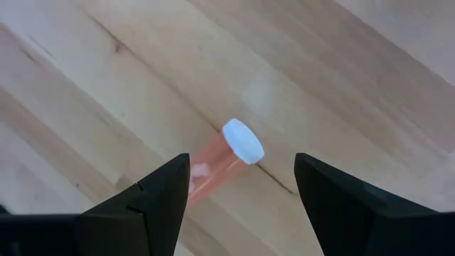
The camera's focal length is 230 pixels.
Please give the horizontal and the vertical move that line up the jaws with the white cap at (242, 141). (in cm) 0.2 to the left and 0.3 up
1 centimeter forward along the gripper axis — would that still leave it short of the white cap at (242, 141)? Yes
